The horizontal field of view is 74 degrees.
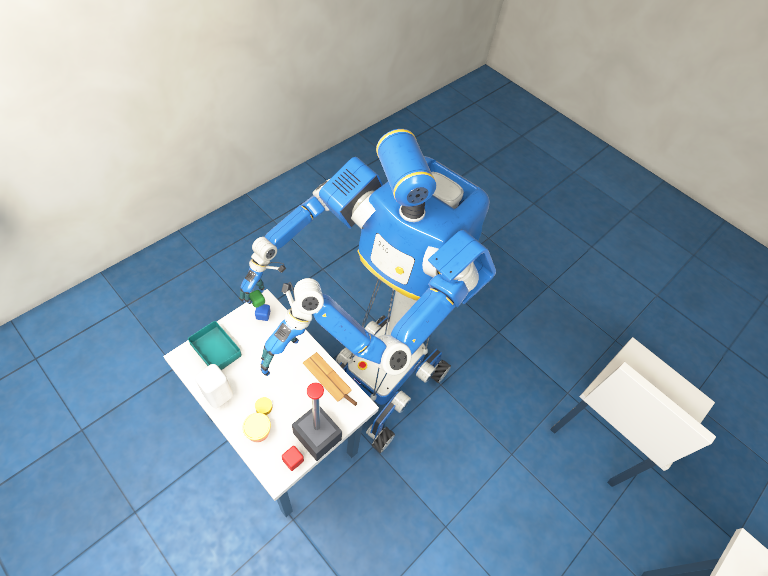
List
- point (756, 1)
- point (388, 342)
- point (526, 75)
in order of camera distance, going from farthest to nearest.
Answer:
point (526, 75) > point (756, 1) > point (388, 342)

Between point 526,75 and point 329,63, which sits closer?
point 329,63

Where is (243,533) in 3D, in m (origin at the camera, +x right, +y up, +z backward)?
(-0.630, -1.101, -2.304)

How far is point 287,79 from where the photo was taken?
301.4 cm

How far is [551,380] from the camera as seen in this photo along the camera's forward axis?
9.408ft

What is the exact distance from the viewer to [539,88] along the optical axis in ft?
13.918

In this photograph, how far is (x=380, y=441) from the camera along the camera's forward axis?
8.139ft

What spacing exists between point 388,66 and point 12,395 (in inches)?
117.54

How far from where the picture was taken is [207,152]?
2953 mm

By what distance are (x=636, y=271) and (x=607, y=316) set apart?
457mm

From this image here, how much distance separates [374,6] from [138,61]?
1.487m

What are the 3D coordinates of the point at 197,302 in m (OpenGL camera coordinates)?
(-1.063, -0.083, -2.929)

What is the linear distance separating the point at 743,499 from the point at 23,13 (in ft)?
12.605

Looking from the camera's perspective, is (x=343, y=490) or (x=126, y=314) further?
(x=126, y=314)

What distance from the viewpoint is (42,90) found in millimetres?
2117

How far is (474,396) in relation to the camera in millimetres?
2771

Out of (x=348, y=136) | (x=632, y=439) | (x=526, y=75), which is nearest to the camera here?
(x=632, y=439)

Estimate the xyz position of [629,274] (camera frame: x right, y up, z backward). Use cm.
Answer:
(159.7, 8.8, -334.2)

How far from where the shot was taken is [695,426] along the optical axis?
190.6 centimetres

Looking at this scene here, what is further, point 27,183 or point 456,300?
point 27,183

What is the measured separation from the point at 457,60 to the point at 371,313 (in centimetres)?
239.5

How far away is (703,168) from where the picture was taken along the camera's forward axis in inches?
142.57

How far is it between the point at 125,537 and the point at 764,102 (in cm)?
420.8
